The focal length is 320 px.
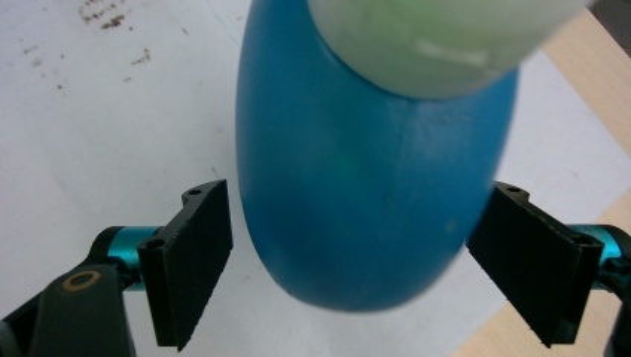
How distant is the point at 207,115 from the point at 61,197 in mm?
101

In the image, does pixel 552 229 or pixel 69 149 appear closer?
pixel 552 229

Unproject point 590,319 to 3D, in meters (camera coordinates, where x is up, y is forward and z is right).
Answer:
(-0.107, 0.246, 0.211)

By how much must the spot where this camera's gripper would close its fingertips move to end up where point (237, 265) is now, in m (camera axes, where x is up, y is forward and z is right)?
(-0.046, 0.090, -0.057)

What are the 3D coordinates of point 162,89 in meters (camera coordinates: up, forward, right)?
(0.060, 0.216, -0.102)

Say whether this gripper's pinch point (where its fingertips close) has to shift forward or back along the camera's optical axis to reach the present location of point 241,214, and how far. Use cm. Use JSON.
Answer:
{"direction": "forward", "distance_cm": 9.6}

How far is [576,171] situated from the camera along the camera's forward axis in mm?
247

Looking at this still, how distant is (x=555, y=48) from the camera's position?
28.8cm

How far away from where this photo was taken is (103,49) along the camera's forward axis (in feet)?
0.708

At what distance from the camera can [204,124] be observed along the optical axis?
21.6cm

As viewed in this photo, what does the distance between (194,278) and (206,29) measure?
0.672ft

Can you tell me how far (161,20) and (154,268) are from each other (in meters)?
0.220

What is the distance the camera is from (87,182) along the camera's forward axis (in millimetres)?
200

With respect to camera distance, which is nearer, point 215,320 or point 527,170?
point 215,320

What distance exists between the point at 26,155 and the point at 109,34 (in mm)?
94

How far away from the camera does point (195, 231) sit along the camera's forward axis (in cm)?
7.9

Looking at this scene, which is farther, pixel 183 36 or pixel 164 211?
pixel 183 36

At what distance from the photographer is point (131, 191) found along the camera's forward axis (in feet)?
0.665

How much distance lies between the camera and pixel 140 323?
0.190 metres

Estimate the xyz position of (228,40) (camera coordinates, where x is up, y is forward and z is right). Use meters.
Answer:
(0.098, 0.228, -0.061)

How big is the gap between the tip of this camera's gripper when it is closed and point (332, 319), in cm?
12.2

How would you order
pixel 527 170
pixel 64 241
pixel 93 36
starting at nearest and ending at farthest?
pixel 64 241 < pixel 93 36 < pixel 527 170

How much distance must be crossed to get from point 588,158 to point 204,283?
0.978 ft

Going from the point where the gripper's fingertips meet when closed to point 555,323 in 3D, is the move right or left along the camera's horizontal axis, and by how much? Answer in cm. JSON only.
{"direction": "right", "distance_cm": 4.3}

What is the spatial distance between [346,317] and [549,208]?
17.1cm

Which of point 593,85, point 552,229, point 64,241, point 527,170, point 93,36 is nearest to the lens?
point 552,229

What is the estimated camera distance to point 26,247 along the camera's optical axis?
18.9 centimetres
